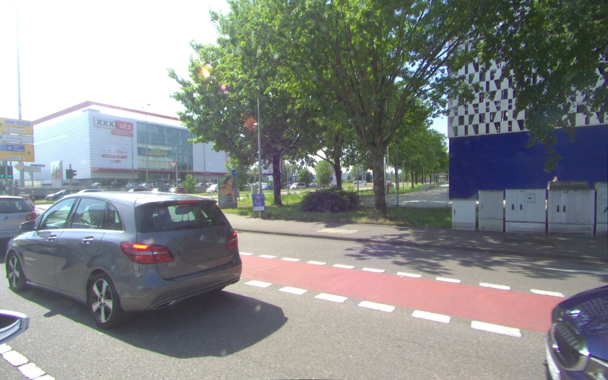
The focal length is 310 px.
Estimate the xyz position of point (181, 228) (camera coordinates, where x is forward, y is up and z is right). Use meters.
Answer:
(3.75, -0.38, -1.48)

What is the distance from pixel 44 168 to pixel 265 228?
21.8 m

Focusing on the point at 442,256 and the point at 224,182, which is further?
the point at 224,182

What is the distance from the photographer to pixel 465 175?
24515mm

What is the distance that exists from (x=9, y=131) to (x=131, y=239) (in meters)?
26.0

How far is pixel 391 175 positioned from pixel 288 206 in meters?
21.5

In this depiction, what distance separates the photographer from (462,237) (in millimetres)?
10237

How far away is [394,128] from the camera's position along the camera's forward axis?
543 inches

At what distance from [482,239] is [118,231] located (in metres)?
9.93

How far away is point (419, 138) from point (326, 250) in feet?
167

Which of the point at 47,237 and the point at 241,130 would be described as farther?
the point at 241,130

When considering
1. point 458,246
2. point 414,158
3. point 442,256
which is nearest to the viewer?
point 442,256

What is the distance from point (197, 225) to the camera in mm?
3897

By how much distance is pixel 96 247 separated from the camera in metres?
3.61

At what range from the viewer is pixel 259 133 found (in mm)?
17991

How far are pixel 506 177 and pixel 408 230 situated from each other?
1598 centimetres

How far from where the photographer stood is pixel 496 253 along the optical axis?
8336 mm

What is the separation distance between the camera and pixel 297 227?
525 inches

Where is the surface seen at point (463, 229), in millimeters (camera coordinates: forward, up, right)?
(11528, -1202, 5891)

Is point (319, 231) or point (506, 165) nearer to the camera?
point (319, 231)

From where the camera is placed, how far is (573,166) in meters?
21.1

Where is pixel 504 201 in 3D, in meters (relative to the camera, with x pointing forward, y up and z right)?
(10.81, -0.20, 6.95)

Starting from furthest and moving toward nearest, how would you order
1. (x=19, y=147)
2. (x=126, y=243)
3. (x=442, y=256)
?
1. (x=19, y=147)
2. (x=442, y=256)
3. (x=126, y=243)
